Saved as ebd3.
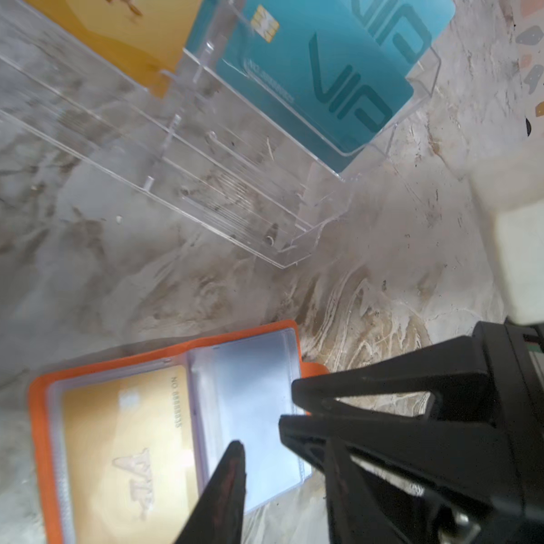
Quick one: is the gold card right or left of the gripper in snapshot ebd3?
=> left
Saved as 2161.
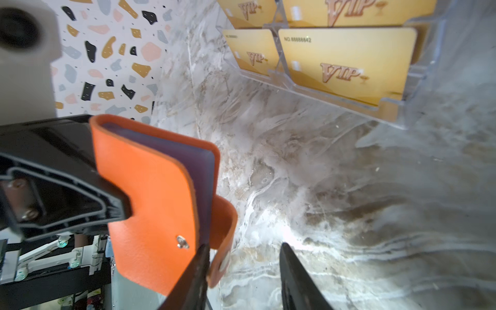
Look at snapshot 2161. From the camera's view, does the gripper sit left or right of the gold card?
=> left
